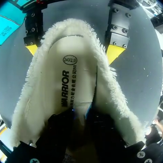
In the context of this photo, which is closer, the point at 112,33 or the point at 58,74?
the point at 112,33

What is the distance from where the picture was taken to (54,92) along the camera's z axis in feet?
0.30

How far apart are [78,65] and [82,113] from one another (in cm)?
6.6

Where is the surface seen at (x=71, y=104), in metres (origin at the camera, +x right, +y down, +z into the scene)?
(-0.014, 0.032, 0.096)

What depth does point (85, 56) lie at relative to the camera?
0.260 feet

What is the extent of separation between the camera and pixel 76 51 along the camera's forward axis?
78 millimetres

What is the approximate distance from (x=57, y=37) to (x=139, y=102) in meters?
0.19

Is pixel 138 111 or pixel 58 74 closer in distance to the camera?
pixel 58 74

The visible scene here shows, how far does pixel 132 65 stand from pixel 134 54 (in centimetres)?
2.2

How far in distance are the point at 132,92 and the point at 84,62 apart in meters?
0.10

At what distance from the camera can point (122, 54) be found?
10.0 centimetres

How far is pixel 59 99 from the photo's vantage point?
0.310 feet

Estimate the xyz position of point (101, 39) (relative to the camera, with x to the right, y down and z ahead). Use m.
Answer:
(0.032, -0.068, 0.098)

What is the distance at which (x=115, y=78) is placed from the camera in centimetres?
10.6

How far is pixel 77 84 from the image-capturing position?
3.60 inches

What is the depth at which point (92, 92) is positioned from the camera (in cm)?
8.8

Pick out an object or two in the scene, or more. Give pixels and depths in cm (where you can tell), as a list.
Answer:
- shoe (115, 98)
- printed insole (67, 82): 9.2 cm

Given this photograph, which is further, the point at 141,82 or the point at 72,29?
the point at 141,82
